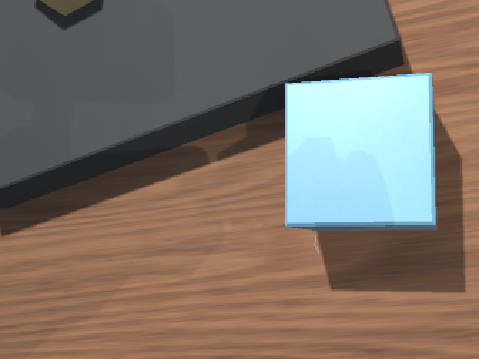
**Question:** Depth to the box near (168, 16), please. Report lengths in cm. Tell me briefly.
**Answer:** Around 23.1 centimetres.

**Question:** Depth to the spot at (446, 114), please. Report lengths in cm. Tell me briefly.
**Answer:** Around 21.7 centimetres.

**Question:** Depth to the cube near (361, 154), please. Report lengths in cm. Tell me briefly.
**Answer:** Around 17.9 centimetres.

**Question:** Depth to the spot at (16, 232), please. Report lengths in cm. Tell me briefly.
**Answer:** Around 27.9 centimetres.

